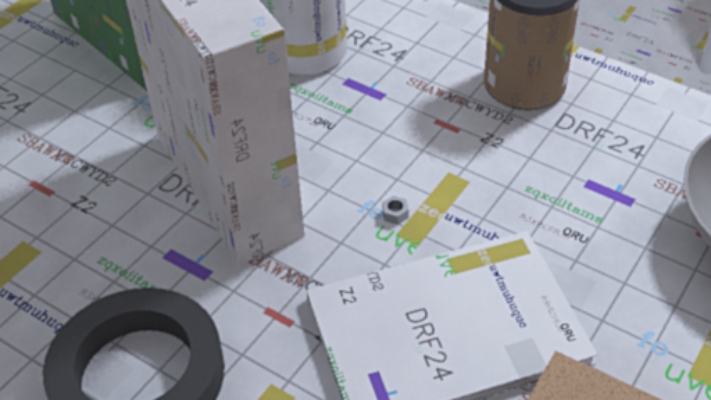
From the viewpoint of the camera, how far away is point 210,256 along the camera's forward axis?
0.78m

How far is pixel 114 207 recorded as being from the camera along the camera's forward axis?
81.6 centimetres

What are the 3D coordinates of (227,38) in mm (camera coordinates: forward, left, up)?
(638, 80, 101)

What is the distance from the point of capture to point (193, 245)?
2.581ft

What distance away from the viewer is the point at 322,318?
0.72m

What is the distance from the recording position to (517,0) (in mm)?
806

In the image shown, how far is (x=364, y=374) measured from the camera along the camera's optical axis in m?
0.69

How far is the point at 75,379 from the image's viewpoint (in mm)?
680

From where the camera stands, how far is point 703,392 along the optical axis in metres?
0.68

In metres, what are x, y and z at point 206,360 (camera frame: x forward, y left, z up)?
(0.686, 0.098, -0.106)

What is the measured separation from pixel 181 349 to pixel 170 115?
0.594 ft
